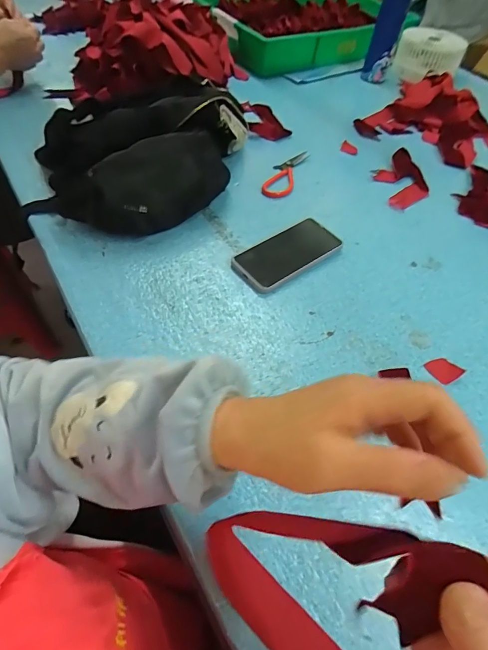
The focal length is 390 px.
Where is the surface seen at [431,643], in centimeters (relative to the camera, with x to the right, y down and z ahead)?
(9.9, 16.9, 20.4)

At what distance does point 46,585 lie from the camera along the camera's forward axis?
231 millimetres

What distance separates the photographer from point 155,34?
0.75 meters

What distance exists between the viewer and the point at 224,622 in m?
0.31

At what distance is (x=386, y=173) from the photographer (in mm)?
716

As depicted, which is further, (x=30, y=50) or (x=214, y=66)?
(x=214, y=66)

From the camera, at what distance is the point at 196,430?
228 millimetres

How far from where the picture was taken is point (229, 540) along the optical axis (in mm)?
345

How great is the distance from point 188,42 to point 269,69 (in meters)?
0.21

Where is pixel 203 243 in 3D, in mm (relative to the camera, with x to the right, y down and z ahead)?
(-60, -123, 580)

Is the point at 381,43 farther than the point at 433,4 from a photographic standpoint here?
No

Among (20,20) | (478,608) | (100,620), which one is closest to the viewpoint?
(478,608)

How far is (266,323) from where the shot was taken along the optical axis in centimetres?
49.7

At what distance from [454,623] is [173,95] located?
717 millimetres

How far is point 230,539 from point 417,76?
1.11 metres

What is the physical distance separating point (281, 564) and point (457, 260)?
507 mm

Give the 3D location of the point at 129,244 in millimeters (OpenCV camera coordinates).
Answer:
(-165, -116, 558)

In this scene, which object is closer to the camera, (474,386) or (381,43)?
(474,386)

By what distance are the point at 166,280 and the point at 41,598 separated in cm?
37.5

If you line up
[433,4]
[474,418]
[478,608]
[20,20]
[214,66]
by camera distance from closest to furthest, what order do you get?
[478,608] < [474,418] < [20,20] < [214,66] < [433,4]

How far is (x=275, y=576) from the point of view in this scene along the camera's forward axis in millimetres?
335

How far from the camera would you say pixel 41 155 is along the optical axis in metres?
0.66
